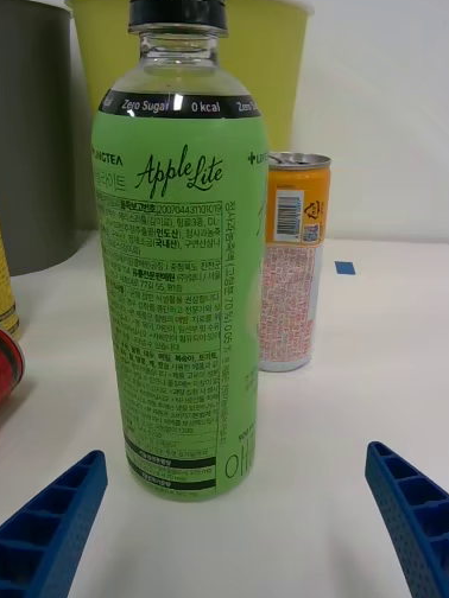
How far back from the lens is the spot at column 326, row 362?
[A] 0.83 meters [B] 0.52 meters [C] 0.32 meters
[C] 0.32 meters
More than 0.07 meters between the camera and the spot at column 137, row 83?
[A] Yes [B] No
[A] Yes
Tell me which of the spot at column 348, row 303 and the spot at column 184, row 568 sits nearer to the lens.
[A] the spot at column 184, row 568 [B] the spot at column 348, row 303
[A] the spot at column 184, row 568
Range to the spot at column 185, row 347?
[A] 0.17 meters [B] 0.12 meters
[A] 0.17 meters
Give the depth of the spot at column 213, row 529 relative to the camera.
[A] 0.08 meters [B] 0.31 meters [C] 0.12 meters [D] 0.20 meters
[D] 0.20 meters
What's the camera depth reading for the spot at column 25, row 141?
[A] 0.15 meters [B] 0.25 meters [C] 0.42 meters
[C] 0.42 meters
